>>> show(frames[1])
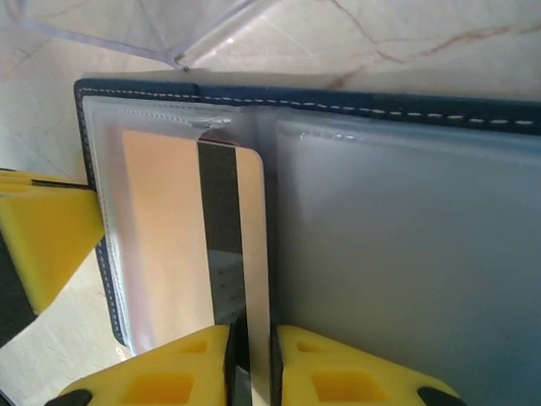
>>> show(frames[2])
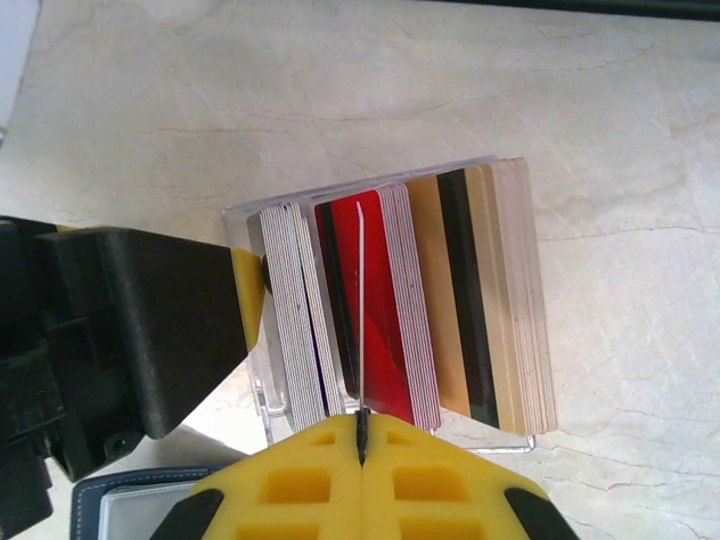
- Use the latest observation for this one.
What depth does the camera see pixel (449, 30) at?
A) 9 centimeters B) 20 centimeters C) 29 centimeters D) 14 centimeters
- B)
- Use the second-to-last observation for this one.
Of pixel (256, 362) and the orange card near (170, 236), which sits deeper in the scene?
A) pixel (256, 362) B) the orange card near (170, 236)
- B)
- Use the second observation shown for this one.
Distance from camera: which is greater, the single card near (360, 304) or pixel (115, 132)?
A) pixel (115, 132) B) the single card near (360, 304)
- A)
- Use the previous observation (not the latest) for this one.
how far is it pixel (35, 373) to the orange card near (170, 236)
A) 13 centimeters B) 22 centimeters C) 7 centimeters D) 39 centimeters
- B)
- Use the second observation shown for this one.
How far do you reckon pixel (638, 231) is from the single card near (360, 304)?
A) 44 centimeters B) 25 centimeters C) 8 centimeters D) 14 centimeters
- D)
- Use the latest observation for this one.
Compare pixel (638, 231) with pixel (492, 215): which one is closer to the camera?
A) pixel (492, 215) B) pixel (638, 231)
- A)
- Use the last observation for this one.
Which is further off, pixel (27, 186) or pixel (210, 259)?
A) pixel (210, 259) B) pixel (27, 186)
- B)
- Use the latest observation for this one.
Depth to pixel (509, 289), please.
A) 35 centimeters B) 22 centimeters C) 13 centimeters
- C)
